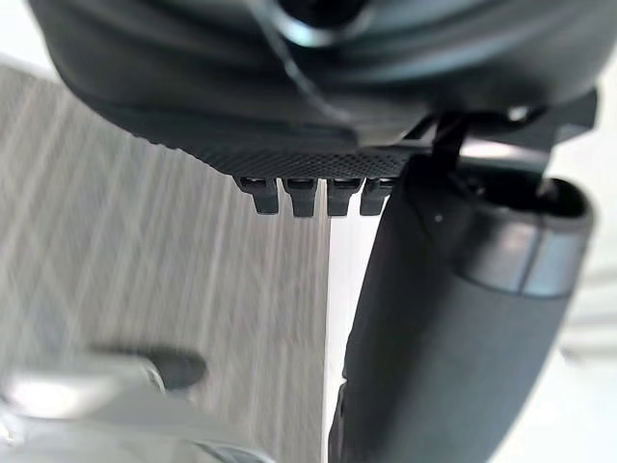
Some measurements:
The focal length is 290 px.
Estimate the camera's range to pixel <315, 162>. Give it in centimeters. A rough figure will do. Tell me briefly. Approximately 8 centimetres.
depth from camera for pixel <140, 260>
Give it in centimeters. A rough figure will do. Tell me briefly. Around 55 centimetres.
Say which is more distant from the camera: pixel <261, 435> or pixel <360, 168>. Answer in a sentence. Pixel <261, 435> is further away.
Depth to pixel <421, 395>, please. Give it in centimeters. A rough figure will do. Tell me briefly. About 6 centimetres.
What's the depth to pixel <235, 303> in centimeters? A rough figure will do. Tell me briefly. Looks like 62 centimetres.
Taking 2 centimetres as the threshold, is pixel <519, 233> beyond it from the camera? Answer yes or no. yes
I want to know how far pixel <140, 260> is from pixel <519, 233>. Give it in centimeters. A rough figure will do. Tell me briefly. Roughly 63 centimetres.
